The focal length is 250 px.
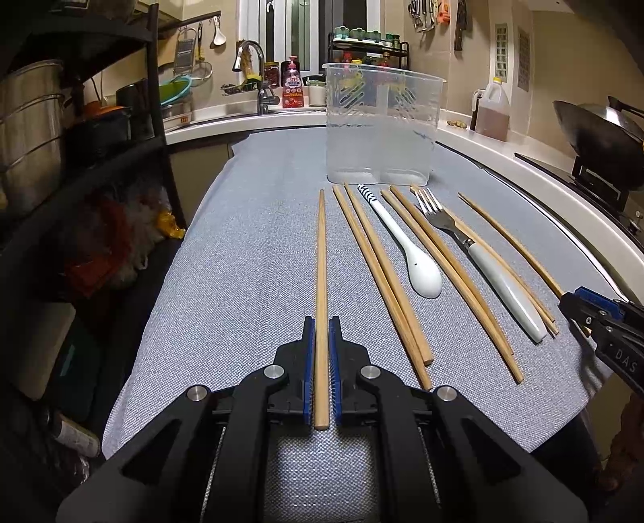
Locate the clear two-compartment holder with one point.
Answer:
(380, 124)

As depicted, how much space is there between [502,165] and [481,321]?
0.390 m

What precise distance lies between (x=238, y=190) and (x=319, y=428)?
28.3cm

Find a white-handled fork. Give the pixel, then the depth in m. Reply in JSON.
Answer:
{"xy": [474, 250], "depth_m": 0.177}

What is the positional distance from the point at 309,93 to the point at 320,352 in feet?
4.154

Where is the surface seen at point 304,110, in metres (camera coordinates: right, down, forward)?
(-0.086, -0.714, 1.016)

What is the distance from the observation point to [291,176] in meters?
0.330

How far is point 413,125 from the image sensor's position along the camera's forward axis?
10.48 inches

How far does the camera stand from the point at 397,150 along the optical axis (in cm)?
28.7

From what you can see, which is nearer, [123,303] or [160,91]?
[123,303]

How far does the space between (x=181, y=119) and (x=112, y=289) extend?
877 mm

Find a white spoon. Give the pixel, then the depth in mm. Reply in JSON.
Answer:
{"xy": [406, 250], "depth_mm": 177}

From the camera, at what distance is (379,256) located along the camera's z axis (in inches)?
7.10

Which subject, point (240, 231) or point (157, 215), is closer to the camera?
point (240, 231)

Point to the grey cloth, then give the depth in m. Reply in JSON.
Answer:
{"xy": [249, 241], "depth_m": 0.200}

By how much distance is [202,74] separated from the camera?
89.7cm

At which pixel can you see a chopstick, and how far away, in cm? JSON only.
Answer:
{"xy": [322, 281], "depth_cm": 15.8}

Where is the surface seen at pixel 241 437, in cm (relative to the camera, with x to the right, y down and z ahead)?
(-2.1, 4.5, 4.9)

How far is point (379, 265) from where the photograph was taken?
171 millimetres

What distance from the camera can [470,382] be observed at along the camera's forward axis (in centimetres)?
10.1

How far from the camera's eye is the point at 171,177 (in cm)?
69.5

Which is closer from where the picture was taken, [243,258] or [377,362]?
[377,362]
